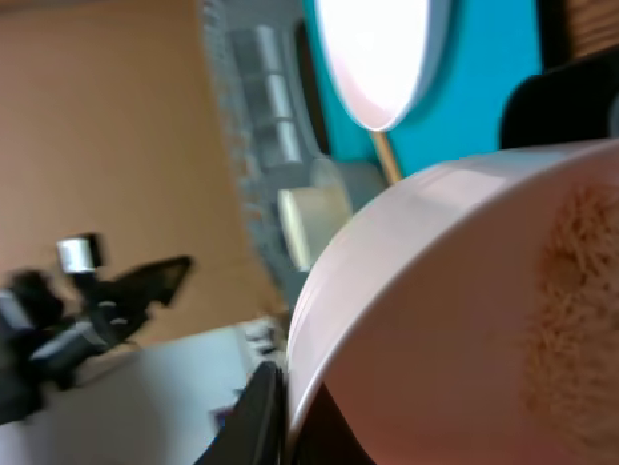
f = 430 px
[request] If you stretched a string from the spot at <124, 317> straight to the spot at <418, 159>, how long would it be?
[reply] 13.1 inches
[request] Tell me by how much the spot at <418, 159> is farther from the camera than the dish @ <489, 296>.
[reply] 7.5 inches
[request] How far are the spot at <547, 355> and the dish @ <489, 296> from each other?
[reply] 1.1 inches
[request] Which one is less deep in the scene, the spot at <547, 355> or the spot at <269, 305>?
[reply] the spot at <547, 355>
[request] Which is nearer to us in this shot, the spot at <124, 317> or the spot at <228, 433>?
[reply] the spot at <228, 433>
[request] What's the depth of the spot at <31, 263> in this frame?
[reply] 35.3 inches
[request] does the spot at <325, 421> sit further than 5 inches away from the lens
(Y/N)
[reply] N
